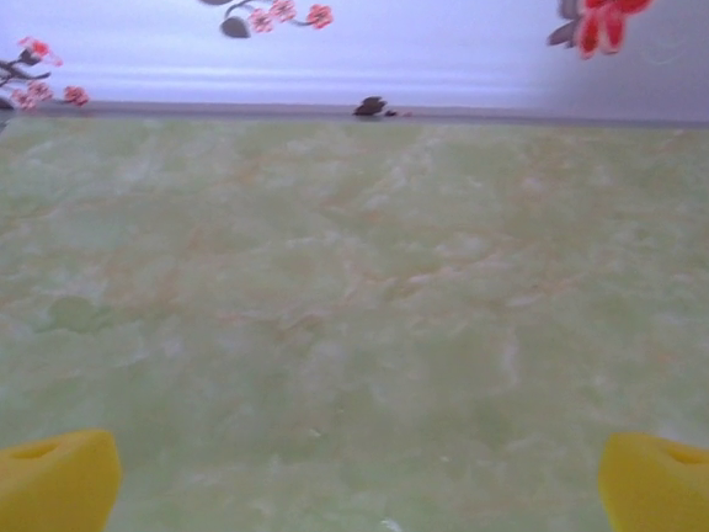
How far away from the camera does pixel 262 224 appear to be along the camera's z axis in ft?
1.203

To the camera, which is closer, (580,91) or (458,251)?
(458,251)

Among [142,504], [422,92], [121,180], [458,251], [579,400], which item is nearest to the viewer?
[142,504]

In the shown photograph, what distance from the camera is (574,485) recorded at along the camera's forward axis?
0.849 feet

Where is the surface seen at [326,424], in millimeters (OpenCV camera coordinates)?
(-16, 90, 272)

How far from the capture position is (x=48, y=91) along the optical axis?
1.497 ft

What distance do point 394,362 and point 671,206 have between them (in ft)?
0.955

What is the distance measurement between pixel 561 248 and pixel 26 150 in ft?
1.459

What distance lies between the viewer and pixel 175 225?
14.22 inches

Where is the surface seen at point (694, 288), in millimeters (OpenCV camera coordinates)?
(250, 17, 353)

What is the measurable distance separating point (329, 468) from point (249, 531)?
5.0 cm

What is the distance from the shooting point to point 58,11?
405mm

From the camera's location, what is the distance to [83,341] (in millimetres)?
295

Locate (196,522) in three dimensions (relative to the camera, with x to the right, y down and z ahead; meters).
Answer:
(-0.079, 0.128, 0.236)

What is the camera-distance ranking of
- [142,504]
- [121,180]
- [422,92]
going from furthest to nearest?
[422,92] > [121,180] > [142,504]

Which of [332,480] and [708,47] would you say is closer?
[332,480]

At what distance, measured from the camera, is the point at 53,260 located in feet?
1.092

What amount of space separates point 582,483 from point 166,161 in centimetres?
37.9

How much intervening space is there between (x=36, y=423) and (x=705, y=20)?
61.2 cm

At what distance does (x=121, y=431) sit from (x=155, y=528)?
0.186ft

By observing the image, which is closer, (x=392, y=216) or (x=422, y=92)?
(x=392, y=216)

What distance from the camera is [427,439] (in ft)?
0.887

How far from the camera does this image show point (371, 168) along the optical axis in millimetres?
417
